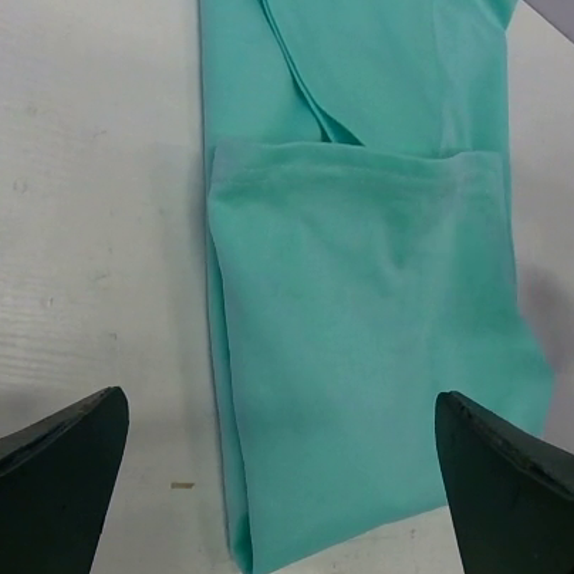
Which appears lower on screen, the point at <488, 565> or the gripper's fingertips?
In the photo, the point at <488, 565> appears lower than the gripper's fingertips.
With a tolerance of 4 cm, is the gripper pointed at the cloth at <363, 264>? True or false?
false
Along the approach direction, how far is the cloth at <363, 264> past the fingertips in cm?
The cloth at <363, 264>: 12.5 cm.
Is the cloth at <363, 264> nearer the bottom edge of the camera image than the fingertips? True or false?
False.
